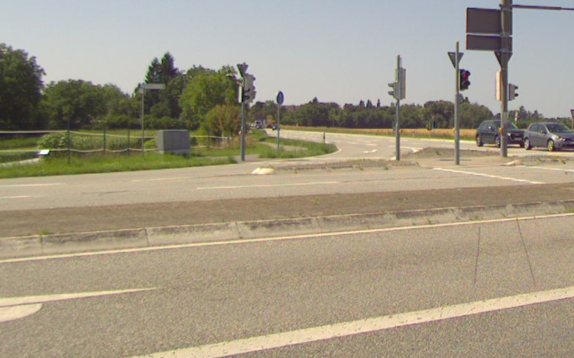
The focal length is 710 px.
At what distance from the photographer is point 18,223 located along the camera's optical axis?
7.89 metres

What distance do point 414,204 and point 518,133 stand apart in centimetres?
3393

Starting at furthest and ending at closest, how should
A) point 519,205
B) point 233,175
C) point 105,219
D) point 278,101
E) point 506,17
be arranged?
point 278,101 > point 506,17 > point 233,175 > point 519,205 > point 105,219

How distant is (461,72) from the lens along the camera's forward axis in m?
22.4

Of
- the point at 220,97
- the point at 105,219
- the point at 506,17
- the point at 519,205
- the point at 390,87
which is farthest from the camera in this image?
the point at 220,97

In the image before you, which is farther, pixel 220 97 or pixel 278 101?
pixel 220 97

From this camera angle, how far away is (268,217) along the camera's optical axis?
864 cm

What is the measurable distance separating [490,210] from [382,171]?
297 inches

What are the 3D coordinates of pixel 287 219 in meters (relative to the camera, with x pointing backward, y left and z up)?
(-8.60, -0.03, -0.45)

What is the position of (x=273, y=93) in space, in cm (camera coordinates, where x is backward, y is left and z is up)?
(-3288, 52, 376)

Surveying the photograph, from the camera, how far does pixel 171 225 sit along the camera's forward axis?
8085mm

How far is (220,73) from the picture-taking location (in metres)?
76.3

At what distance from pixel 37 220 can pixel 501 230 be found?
16.7 ft

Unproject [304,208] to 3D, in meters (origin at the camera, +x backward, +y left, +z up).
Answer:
(-8.91, -0.23, -0.34)

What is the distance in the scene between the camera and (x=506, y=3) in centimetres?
2812

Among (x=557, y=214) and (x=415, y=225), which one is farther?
(x=557, y=214)

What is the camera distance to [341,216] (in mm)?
8842

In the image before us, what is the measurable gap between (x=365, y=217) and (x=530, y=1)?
22.8 metres

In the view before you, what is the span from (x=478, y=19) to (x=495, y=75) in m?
2.35

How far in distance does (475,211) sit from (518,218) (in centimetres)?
67

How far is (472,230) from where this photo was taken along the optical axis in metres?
8.25

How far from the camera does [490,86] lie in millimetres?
28528

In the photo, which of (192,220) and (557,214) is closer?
(192,220)
